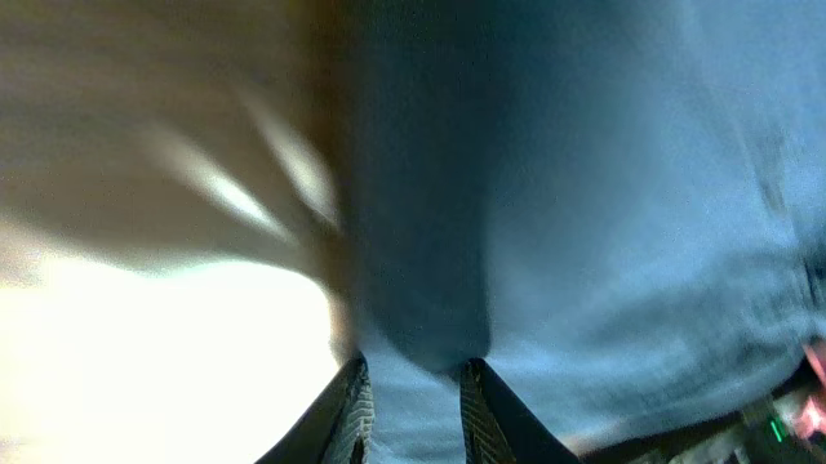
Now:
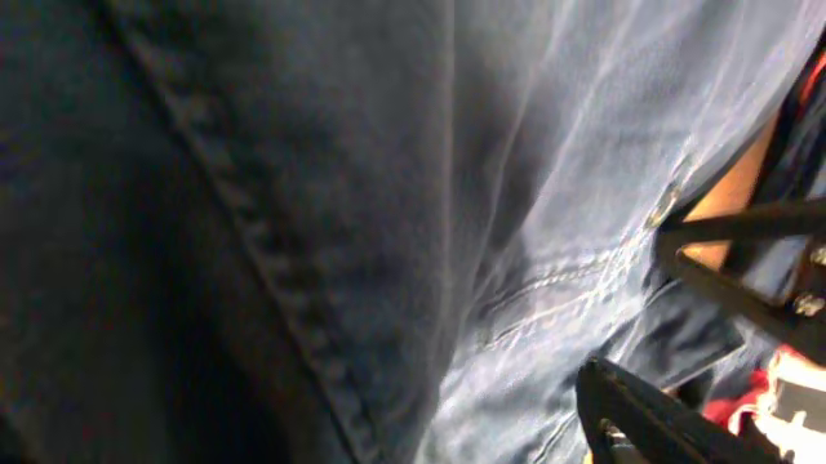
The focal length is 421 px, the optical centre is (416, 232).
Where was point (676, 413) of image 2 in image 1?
on the gripper
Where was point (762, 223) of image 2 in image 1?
moved
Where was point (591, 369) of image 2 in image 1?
on the gripper
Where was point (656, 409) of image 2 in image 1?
on the gripper
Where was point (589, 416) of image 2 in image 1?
on the gripper
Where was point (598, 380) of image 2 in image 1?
on the gripper
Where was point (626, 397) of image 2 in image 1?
on the gripper
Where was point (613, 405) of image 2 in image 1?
on the gripper
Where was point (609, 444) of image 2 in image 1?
on the gripper
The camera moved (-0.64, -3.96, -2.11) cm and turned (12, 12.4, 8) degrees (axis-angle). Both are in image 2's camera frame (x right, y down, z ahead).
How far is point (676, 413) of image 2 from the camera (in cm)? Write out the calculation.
Same point in image 1: it moves with the camera, so can't triangulate
Depth ≈ 6.6 cm
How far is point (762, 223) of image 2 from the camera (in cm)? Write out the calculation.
Same point in image 1: it moved, so can't triangulate
Depth ≈ 17.0 cm
